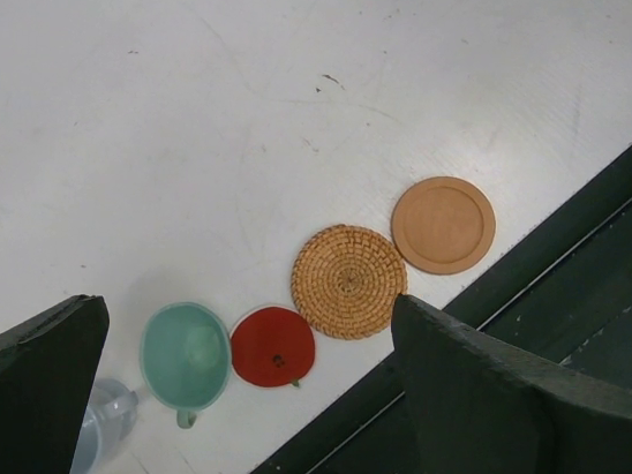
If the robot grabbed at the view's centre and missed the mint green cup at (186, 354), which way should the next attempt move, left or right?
left
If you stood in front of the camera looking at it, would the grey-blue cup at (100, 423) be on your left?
no
